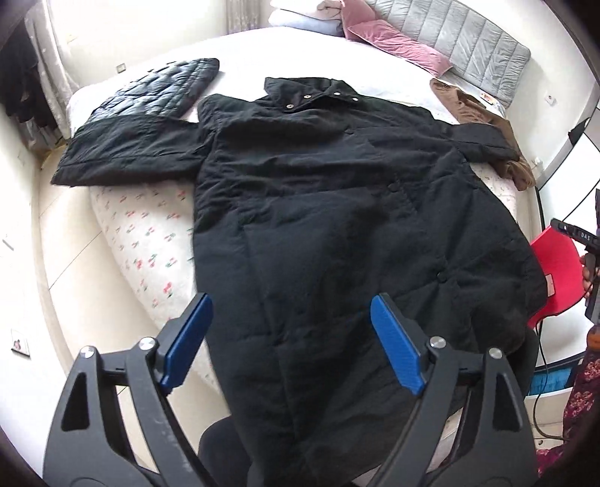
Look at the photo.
Compute the depth of pixel [330, 250] in camera coordinates. Report lengths in mm.
I'd say 292 mm.
Pixel [282, 410] — depth (mm)?
173 mm.
camera distance: pixel [371, 247] less than pixel [236, 306]? Answer yes or no.
no
How much further from the lens than pixel [198, 226] is pixel [420, 160] (mm)?
132 mm behind.
